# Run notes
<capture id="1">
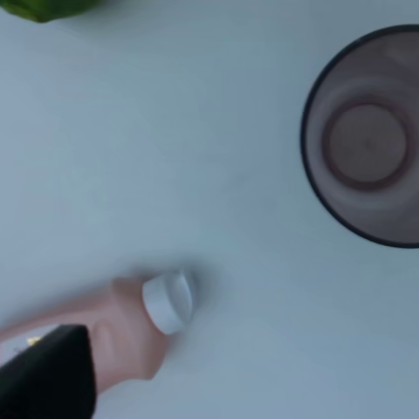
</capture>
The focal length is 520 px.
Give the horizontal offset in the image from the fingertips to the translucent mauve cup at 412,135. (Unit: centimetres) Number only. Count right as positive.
+6.4
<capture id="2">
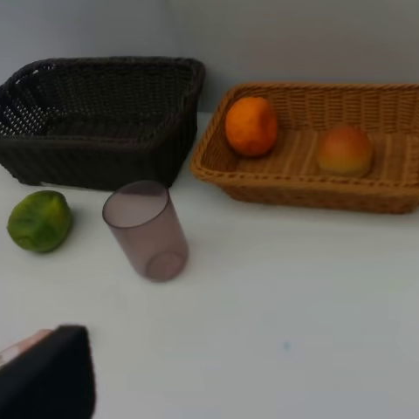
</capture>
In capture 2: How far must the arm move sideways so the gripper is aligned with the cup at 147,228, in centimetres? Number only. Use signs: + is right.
-12.8
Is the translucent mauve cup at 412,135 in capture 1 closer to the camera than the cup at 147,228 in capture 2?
Yes.
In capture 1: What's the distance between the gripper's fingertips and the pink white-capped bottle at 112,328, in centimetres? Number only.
15.0
